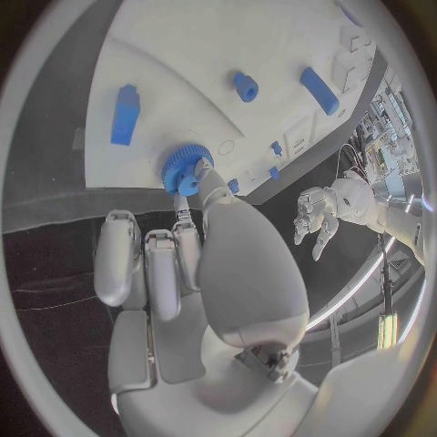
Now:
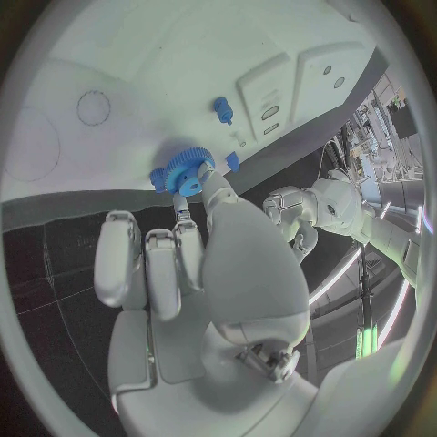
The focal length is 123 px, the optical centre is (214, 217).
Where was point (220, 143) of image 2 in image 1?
[270, 160]
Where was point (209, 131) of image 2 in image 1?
[267, 154]
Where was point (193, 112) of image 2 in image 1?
[264, 146]
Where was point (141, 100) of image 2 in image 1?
[246, 141]
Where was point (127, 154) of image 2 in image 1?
[226, 167]
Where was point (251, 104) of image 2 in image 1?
[292, 139]
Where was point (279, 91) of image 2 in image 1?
[306, 129]
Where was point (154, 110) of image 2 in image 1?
[249, 146]
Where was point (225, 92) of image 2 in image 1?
[280, 135]
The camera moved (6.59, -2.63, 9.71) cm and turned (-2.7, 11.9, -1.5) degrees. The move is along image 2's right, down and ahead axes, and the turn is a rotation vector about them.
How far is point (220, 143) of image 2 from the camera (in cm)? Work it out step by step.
Same point in image 1: (270, 160)
Lens distortion: too large to triangulate
Depth by eye ≈ 16.1 cm
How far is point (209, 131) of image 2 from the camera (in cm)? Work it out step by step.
Same point in image 1: (267, 154)
Lens distortion: too large to triangulate
Depth by eye ≈ 13.0 cm
